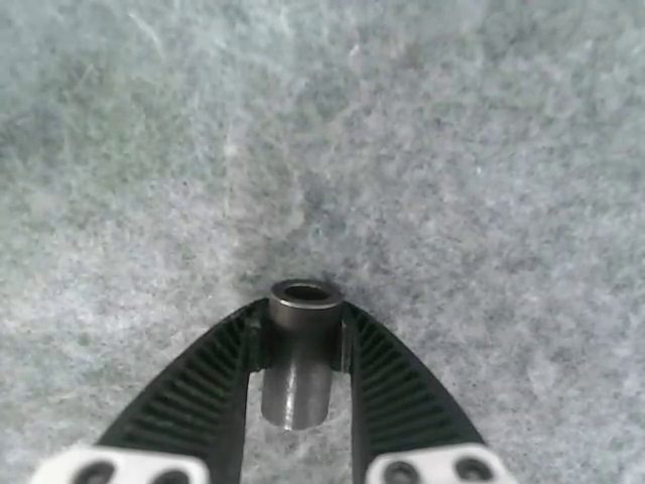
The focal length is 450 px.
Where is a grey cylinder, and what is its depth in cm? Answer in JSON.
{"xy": [303, 307], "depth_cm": 10.6}
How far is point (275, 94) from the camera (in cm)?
10.8
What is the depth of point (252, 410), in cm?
13.2
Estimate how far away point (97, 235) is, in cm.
12.0
